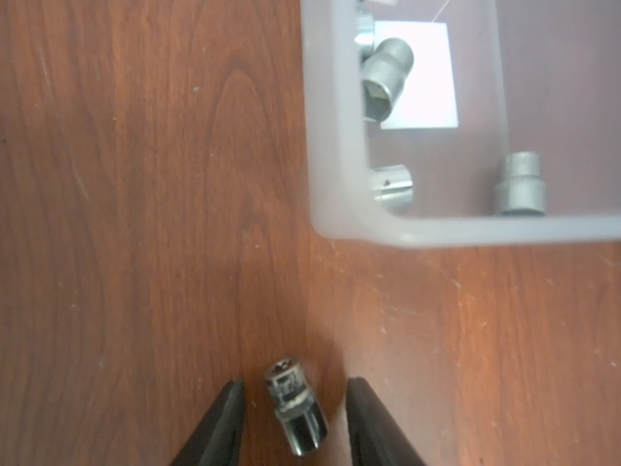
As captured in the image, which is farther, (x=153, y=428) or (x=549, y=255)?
(x=549, y=255)

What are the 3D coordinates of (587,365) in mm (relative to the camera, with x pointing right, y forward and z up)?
(127, 125, -57)

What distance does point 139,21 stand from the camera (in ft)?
0.341

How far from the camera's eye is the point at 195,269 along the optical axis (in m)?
0.099

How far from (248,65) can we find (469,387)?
0.160 metres

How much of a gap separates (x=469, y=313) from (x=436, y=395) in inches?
1.42

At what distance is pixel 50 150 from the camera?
94mm

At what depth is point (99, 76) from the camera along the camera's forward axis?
9.9 centimetres

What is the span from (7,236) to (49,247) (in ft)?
0.047

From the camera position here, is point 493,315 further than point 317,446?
Yes

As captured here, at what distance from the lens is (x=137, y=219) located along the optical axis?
3.82 inches

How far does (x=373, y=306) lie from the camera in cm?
11.0

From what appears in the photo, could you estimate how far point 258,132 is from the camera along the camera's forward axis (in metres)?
0.108

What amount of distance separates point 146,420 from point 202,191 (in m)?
0.082

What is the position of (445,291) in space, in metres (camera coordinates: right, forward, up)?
(0.059, 0.118, -0.024)

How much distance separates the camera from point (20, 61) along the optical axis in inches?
3.73
